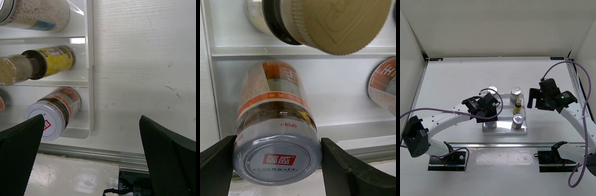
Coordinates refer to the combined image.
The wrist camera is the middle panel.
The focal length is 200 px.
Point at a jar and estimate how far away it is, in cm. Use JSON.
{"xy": [276, 122], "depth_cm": 12.2}
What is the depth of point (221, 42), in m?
0.190
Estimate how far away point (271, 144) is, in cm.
11.8
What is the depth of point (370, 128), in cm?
27.1
